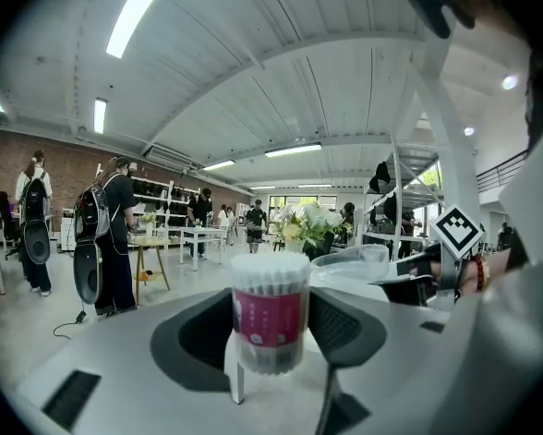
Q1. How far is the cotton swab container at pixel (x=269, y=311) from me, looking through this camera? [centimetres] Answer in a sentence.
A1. From where the picture was taken, the cotton swab container at pixel (x=269, y=311) is about 6.7 centimetres away.

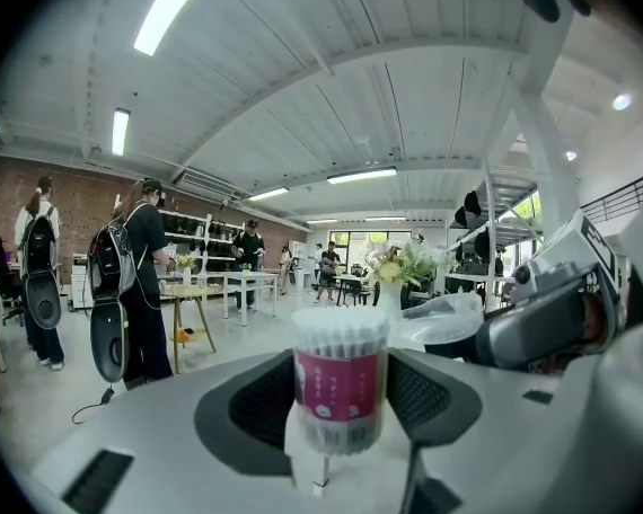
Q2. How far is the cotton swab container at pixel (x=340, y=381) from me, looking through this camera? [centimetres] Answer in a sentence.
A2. From where the picture was taken, the cotton swab container at pixel (x=340, y=381) is about 6.4 centimetres away.

